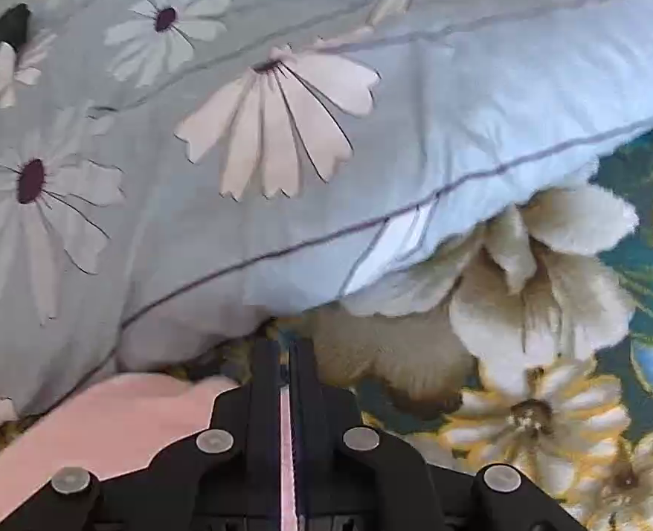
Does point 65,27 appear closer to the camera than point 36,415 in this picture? no
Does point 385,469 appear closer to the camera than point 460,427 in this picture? yes
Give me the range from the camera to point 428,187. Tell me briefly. Point 428,187 is at a depth of 23.1 cm.
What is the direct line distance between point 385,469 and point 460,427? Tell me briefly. Going straight from point 385,469 to point 460,427 covers 17.3 cm.
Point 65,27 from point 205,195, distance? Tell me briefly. A string stretched from point 65,27 to point 205,195 would measure 49.1 cm.
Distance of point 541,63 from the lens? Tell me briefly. The distance from the camera to point 541,63 is 22.1 cm.
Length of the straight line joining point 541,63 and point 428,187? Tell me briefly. Going straight from point 541,63 to point 428,187 covers 10.2 cm.
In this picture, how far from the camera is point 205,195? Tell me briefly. Looking through the camera, point 205,195 is about 25.0 cm away.
